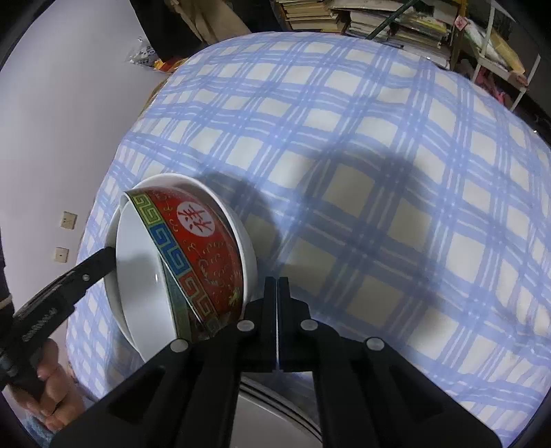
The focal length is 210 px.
I need to know if pixel (455, 258) is closer than 0.2 m to the camera.
yes
What's the z-distance of pixel (221, 101) from the camera, in meters? Tell me briefly.
Around 0.205 m.
Depth estimate for pixel (196, 278), please. [meters] Answer in a sentence.
It's roughly 0.093 m from the lens.
closer one? pixel (233, 64) / pixel (137, 315)
Answer in a sentence.
The nearer one is pixel (137, 315).
please estimate depth for pixel (208, 60)
[meters] Tell me briefly.
Estimated at 0.250 m.
